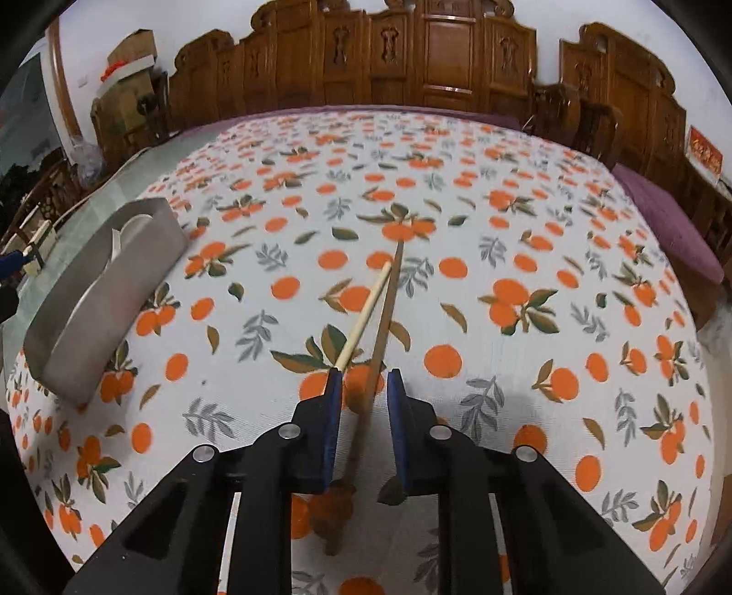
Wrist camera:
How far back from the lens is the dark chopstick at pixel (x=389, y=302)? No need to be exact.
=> 18 cm
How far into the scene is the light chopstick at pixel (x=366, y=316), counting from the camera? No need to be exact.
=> 17 cm
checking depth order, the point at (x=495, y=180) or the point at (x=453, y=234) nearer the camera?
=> the point at (x=453, y=234)
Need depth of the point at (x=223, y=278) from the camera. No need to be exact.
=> 20 cm
